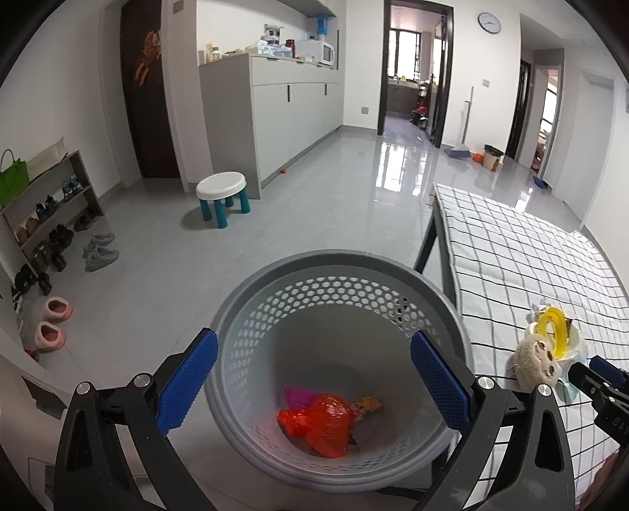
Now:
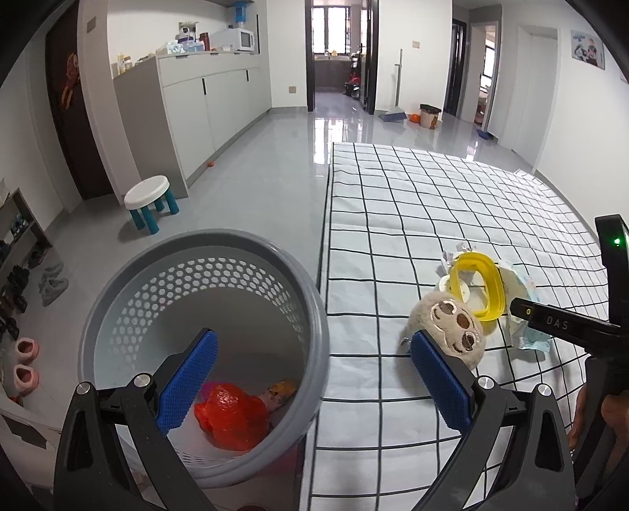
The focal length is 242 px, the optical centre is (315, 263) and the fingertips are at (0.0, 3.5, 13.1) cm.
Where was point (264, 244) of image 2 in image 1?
[417, 275]
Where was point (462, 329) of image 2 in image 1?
[549, 361]
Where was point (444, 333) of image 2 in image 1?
[540, 362]
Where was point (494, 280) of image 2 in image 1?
[562, 330]
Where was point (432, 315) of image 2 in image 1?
[534, 349]
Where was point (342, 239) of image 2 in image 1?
[466, 282]
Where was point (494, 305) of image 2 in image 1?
[559, 348]
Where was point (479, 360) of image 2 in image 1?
[554, 383]
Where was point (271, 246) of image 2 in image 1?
[423, 279]
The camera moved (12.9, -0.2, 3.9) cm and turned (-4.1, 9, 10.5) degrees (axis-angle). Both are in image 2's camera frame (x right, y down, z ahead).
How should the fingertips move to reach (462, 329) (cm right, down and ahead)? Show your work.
Match in image 1: (549, 361)
Lens distortion: too large to triangulate
Depth by eye ≈ 15.3 cm
Right of the camera ≈ 11.1 cm
Down from the camera ≈ 5.0 cm
From the fingertips = (right, down, depth) - fingertips = (11.1, 5.0, 15.3) - (0.0, 3.5, 13.1) = (11.1, 1.5, 2.2) cm
Would the fingertips close on that exact spot? no
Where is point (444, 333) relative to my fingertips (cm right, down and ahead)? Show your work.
Match in image 1: (540, 362)
Lens distortion: too large to triangulate
Depth by eye ≈ 15.4 cm
Right of the camera ≈ 9.5 cm
Down from the camera ≈ 5.2 cm
From the fingertips = (right, down, depth) - fingertips = (9.5, 5.2, 15.4) - (0.0, 3.5, 13.1) = (9.5, 1.7, 2.3) cm
Would the fingertips close on that exact spot? no
